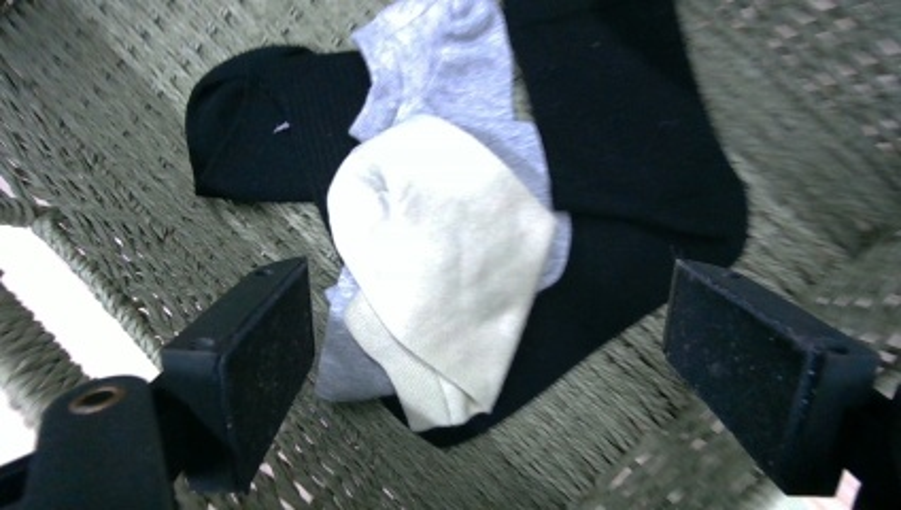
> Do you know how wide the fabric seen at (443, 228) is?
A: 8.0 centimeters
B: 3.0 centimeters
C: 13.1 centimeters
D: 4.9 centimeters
A
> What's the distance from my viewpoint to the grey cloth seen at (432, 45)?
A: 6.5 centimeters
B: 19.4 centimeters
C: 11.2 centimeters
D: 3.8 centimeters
B
